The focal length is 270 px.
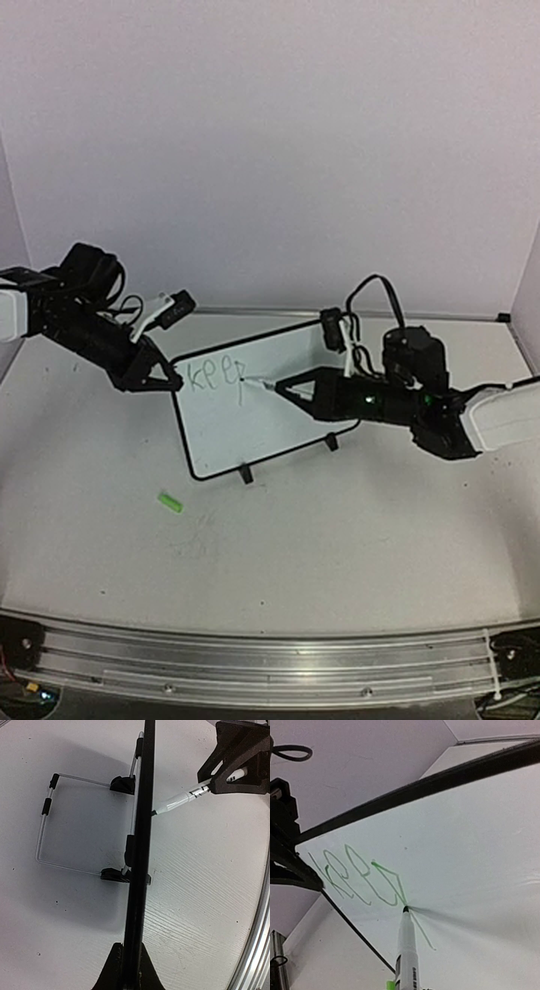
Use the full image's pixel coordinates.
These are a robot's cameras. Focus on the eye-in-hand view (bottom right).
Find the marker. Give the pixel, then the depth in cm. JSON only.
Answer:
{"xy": [406, 966], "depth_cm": 10.6}

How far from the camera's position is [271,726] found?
517mm

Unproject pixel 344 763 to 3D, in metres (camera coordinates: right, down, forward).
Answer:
(-0.149, -0.226, 0.622)

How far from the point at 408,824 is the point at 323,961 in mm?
444

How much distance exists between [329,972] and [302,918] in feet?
0.815

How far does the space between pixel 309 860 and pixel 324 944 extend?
1.189 ft

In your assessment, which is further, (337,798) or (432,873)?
(337,798)

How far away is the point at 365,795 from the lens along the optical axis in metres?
0.667

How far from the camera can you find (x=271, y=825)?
0.667 feet

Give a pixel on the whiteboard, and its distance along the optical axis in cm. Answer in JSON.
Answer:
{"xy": [539, 850], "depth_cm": 7.5}

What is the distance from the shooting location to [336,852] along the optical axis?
0.506ft

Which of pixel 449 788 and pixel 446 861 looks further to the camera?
pixel 446 861

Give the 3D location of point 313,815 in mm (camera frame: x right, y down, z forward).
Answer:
(-223, -97, 622)

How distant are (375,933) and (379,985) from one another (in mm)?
177

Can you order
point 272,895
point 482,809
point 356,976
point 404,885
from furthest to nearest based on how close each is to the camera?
1. point 272,895
2. point 356,976
3. point 404,885
4. point 482,809

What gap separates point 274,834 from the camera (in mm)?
207

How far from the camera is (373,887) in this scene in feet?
0.510

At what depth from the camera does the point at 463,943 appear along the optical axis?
13.9 centimetres

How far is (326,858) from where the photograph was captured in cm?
16.9
